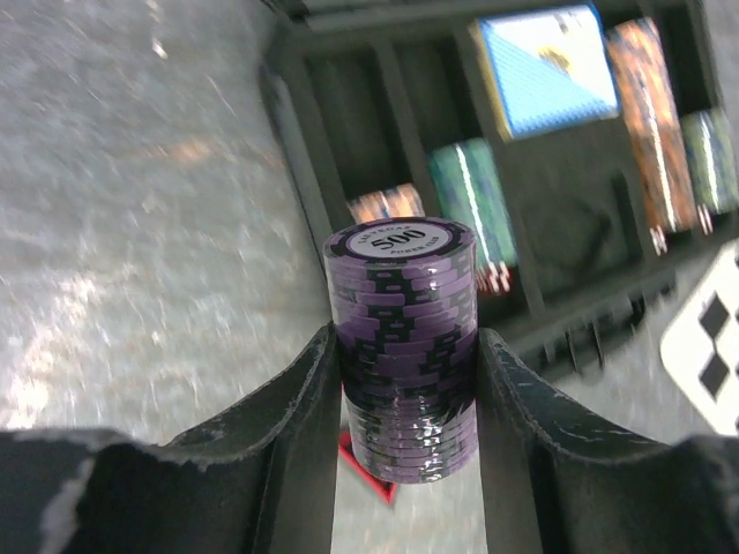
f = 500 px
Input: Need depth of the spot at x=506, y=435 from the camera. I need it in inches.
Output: Approx. 3.3 in
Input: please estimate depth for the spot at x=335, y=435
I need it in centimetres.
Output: Approx. 10.6 cm
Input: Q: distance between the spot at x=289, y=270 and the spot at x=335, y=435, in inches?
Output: Approx. 8.2 in
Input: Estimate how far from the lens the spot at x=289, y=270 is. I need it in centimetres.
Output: Approx. 30.7 cm
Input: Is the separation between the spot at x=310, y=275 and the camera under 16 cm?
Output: No
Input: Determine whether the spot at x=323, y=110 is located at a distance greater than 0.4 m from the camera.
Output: No
